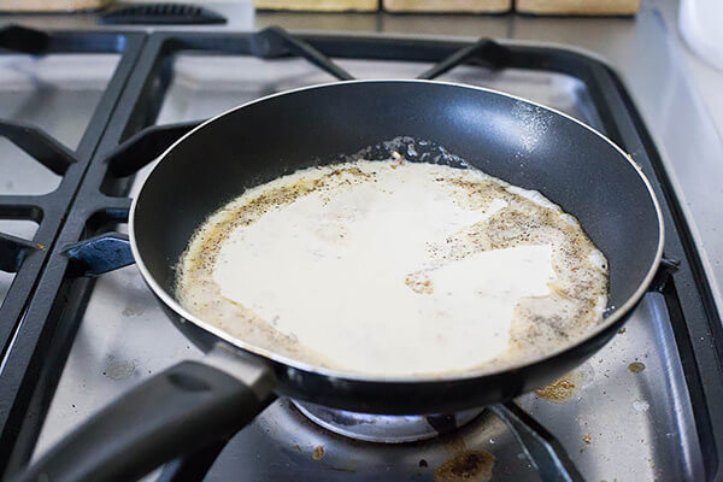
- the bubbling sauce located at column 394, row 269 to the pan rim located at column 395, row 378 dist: 15 cm.
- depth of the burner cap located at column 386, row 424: 53 cm.
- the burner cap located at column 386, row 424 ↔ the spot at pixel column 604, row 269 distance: 15 cm.
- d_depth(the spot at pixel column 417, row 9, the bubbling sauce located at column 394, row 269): 25 cm.
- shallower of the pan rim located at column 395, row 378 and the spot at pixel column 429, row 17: The pan rim located at column 395, row 378.
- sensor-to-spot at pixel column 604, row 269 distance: 60 cm.
